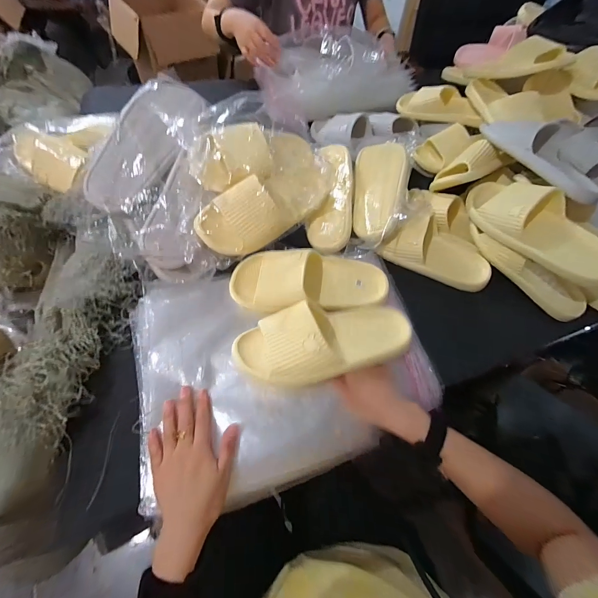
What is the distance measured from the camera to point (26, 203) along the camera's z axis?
57.4cm

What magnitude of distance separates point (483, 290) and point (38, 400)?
27.84 inches

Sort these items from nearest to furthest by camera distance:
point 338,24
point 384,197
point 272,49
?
point 384,197, point 272,49, point 338,24

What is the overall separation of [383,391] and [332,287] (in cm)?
18.0

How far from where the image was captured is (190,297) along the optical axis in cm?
48.1

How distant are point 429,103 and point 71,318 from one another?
0.888 meters

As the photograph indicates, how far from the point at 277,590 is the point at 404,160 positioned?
720 millimetres

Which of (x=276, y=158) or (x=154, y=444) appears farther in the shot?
(x=276, y=158)

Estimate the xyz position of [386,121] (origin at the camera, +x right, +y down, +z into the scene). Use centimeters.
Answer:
(22.0, -44.9, 73.3)

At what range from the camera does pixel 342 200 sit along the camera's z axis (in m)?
0.572

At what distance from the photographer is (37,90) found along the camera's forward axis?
2.591 feet

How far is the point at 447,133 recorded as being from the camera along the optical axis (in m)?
0.693

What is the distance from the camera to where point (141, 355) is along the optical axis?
446 mm

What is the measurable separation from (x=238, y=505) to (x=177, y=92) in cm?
64.3

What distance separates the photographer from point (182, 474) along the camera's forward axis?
1.220 feet

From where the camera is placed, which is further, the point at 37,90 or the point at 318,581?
the point at 37,90

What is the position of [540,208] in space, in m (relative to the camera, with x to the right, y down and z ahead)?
(0.446, -0.169, 0.538)

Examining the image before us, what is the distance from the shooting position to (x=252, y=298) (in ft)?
1.554

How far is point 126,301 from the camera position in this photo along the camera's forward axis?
503 millimetres

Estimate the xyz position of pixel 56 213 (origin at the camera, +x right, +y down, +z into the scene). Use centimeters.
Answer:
(-45.3, -16.3, 57.8)

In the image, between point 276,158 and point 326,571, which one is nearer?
point 326,571

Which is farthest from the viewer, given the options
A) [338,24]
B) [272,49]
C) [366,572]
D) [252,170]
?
[338,24]

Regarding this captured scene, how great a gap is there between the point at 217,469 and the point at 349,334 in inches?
9.50
